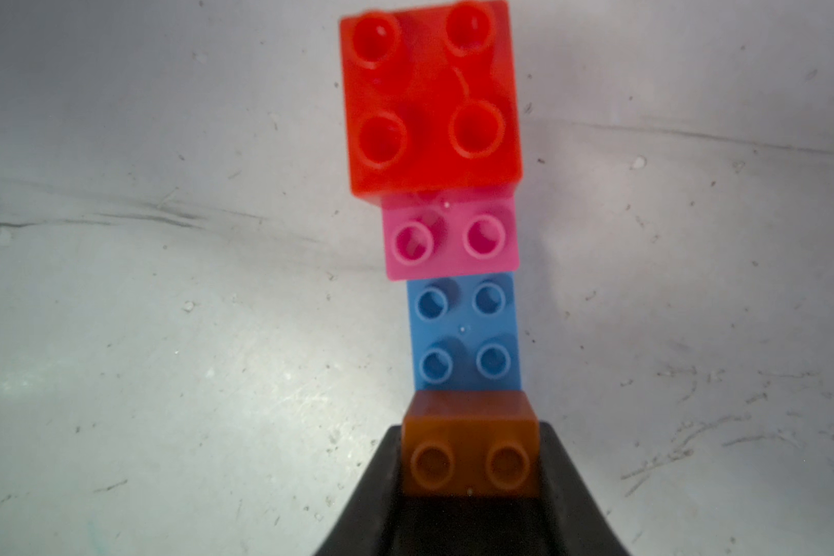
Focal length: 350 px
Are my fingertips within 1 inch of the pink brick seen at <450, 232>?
No.
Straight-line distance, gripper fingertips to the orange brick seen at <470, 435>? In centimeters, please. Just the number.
2.2
